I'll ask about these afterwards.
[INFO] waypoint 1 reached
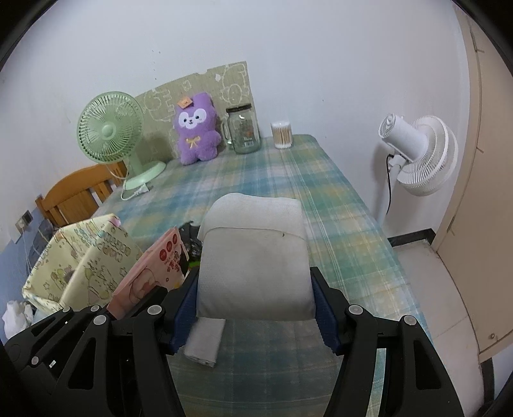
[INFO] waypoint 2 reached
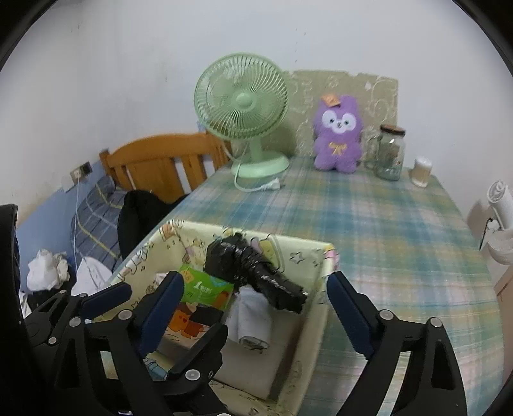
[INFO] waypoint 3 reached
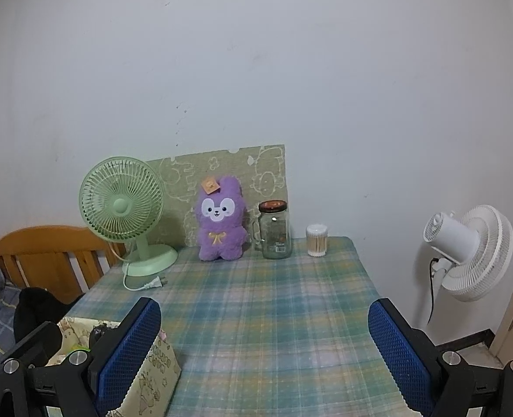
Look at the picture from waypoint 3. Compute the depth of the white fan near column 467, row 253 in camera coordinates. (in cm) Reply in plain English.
The white fan near column 467, row 253 sits 55.3cm from the camera.

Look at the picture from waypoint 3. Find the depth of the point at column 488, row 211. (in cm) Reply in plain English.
The distance between the lens and the point at column 488, row 211 is 54.7cm.

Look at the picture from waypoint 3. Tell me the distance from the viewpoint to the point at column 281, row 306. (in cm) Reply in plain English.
From the lens, the point at column 281, row 306 is about 49.1cm away.

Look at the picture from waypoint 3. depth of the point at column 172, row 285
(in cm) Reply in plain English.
The distance between the camera and the point at column 172, row 285 comes out to 60.6cm.

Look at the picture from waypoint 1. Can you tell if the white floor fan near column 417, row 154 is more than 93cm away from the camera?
no

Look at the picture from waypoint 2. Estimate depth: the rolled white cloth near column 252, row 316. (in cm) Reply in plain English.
The depth of the rolled white cloth near column 252, row 316 is 14.6cm.

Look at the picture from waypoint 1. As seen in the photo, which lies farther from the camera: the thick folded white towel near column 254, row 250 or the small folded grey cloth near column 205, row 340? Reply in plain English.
Looking at the thick folded white towel near column 254, row 250 and the small folded grey cloth near column 205, row 340, the one further back is the small folded grey cloth.

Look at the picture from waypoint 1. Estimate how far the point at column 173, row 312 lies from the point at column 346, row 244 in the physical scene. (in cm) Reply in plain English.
The 3D distance between the point at column 346, row 244 and the point at column 173, row 312 comes to 22.2cm.

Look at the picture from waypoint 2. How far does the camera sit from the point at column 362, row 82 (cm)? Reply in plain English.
The depth at the point at column 362, row 82 is 38.9cm.

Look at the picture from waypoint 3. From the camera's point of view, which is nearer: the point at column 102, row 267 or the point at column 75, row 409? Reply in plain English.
Checking the point at column 102, row 267 against the point at column 75, row 409, the one with less depth is the point at column 75, row 409.

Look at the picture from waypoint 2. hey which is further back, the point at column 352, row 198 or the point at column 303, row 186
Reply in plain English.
Of the point at column 352, row 198 and the point at column 303, row 186, the one sitting further away is the point at column 303, row 186.

